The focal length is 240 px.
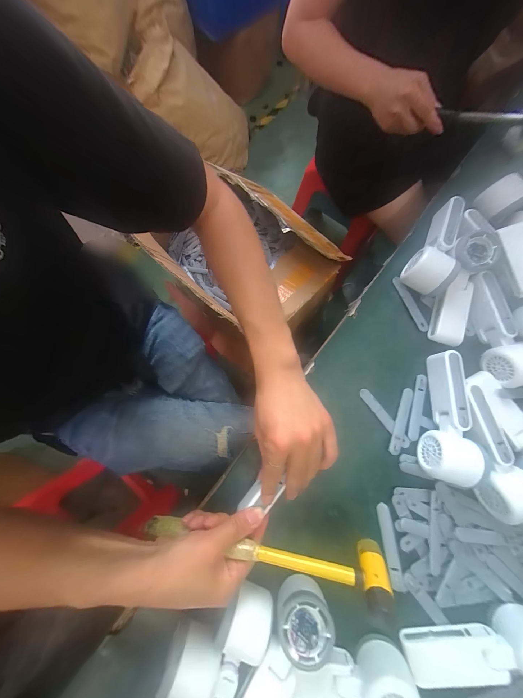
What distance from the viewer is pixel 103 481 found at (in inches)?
29.05

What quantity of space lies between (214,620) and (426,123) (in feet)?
2.501

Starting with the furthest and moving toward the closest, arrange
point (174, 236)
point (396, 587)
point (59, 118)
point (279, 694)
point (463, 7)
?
point (174, 236) > point (463, 7) > point (396, 587) > point (279, 694) > point (59, 118)

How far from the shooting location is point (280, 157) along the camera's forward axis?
112.8 centimetres

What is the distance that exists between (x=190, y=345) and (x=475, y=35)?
2.453 feet

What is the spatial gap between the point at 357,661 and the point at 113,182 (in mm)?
578

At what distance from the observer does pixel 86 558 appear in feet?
0.799

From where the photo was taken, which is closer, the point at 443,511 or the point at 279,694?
the point at 279,694

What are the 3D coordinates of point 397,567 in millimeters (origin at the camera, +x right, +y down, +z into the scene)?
(171, 274, 302)

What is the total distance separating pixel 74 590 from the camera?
22.7 centimetres

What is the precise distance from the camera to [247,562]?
0.836ft

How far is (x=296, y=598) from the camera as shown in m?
0.261

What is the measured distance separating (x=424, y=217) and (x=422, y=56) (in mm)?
290

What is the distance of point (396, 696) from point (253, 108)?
5.690ft

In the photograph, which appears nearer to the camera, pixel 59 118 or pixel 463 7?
pixel 59 118

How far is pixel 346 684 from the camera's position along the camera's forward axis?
260 millimetres

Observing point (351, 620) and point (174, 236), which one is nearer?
point (351, 620)

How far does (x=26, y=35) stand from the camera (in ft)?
0.459

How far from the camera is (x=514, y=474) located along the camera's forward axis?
0.973 ft

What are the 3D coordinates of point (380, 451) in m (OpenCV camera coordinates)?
(0.167, 0.143, 0.335)

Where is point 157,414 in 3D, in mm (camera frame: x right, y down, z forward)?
(-189, 117, 429)

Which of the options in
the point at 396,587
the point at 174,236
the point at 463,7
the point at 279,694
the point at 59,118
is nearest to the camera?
the point at 59,118

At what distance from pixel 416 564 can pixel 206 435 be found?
0.339 metres
